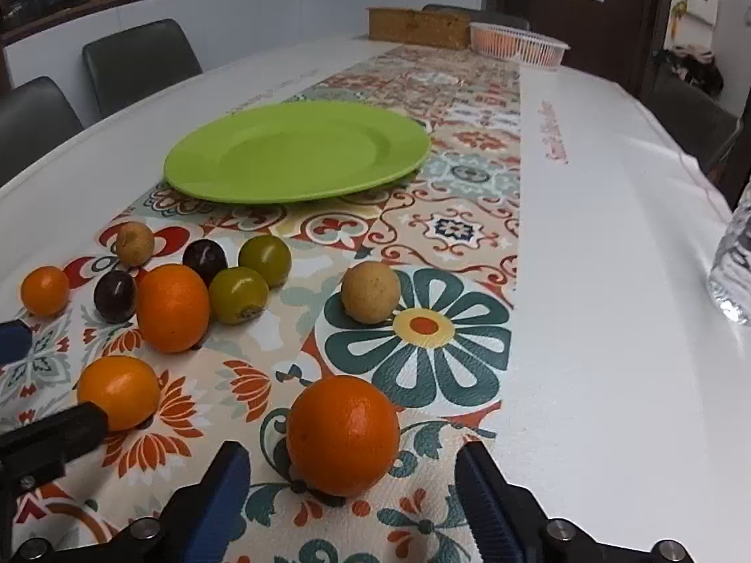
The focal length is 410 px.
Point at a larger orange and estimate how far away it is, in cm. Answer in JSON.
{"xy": [340, 424], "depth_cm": 12.1}
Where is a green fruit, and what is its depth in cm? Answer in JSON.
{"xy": [237, 291], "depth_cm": 18.2}
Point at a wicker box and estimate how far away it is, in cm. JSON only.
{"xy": [388, 23], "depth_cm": 83.4}
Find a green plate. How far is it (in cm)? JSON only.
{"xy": [300, 150], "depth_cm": 32.5}
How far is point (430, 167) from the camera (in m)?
0.32
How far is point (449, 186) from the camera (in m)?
0.29
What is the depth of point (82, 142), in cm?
43.1
